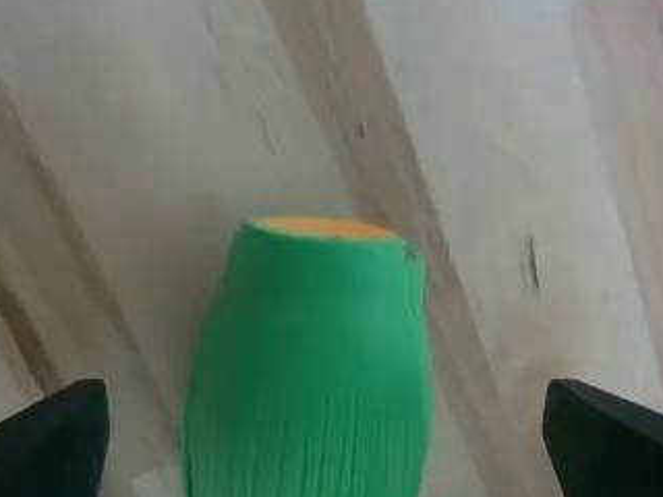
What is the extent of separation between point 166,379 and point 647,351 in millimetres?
120

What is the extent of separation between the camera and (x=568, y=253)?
0.541 feet

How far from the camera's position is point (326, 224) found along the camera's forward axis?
128mm

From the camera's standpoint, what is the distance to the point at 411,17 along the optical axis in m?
0.146

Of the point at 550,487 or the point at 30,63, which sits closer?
the point at 30,63

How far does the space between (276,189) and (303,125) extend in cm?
1.4

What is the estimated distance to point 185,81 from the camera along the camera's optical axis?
0.439 feet

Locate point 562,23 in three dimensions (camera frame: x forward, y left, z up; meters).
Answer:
(0.156, -0.050, 0.049)

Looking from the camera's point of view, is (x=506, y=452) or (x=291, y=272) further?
(x=506, y=452)

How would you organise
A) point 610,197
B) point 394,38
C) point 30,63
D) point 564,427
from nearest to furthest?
1. point 564,427
2. point 30,63
3. point 394,38
4. point 610,197

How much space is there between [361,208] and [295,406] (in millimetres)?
55

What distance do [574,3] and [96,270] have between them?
0.388 ft

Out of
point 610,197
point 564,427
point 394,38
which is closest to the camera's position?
point 564,427

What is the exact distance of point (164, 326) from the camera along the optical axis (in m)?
0.138

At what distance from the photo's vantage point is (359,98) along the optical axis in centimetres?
14.5

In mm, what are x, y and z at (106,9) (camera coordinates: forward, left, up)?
(128, 43, 45)

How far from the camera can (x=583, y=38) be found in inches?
6.23

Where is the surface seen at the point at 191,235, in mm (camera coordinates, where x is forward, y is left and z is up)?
(138, 29, 3)

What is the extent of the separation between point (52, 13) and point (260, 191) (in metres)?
0.051

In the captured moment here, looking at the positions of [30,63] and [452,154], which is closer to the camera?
[30,63]

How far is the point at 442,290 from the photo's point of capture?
156 millimetres

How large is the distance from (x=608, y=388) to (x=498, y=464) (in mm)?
34

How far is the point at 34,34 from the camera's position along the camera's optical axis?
12.5 centimetres
